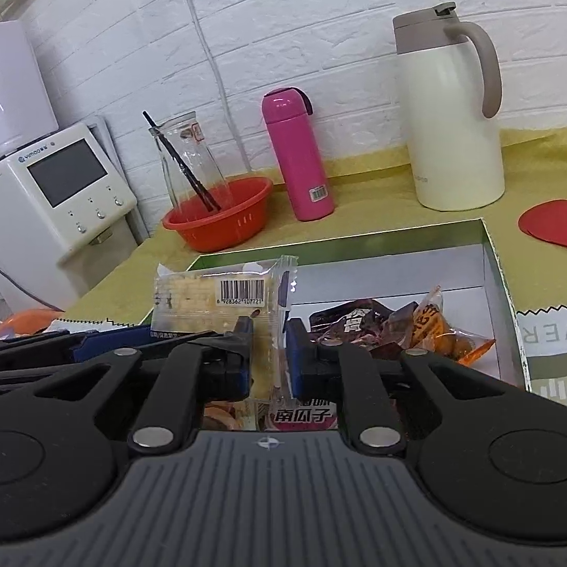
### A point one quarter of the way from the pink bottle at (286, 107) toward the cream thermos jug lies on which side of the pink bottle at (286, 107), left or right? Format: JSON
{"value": "right"}

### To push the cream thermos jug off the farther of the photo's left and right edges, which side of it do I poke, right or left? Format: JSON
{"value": "right"}

